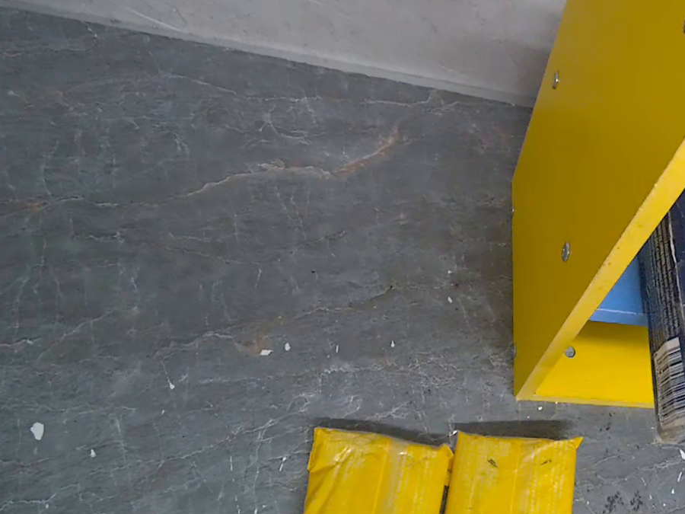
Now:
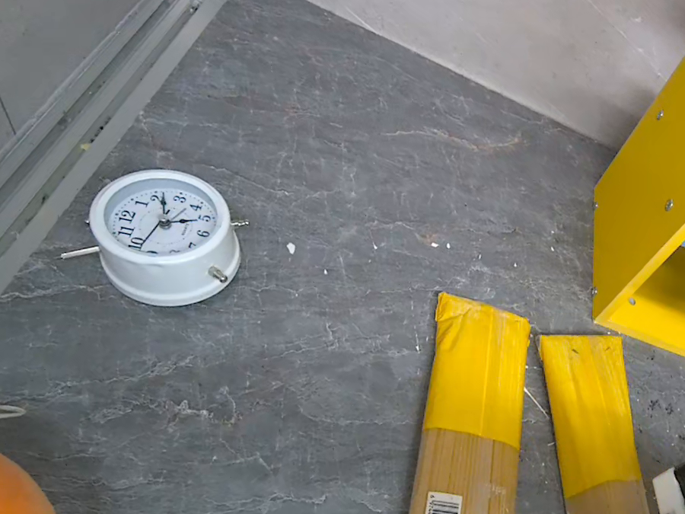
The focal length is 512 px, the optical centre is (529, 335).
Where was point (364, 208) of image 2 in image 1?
[154, 327]
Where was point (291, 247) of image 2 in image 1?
[37, 430]
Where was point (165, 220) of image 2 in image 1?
out of view
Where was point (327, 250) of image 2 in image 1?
[95, 415]
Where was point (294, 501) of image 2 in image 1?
out of view
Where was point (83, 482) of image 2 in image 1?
out of view
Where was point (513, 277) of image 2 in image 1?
[389, 366]
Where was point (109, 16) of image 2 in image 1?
out of view
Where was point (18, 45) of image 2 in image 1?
out of view
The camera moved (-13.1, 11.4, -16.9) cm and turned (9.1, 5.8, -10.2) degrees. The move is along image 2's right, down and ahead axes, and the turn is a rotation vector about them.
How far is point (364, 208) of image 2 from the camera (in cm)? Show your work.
Match in image 1: (154, 327)
Lens distortion: small, but non-square pixels can throw off triangulation
Depth ≈ 49.1 cm
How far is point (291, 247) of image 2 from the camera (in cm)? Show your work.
Match in image 1: (37, 430)
Lens distortion: small
Without the rotation = (37, 430) rotated by (-9.1, -5.8, 10.2) degrees = (-111, 424)
Shift in x = -111 − 291 = -402 px
Pixels from centre = -111 − 529 = -640 px
Depth = (focal length × move right − pixels from centre × move ahead) / shift = (512 × (-13.1) − (-640) × (-16.9)) / (-402) = (-6707.2 − 10816) / (-402) = -17523.2 / (-402) = 43.6 cm
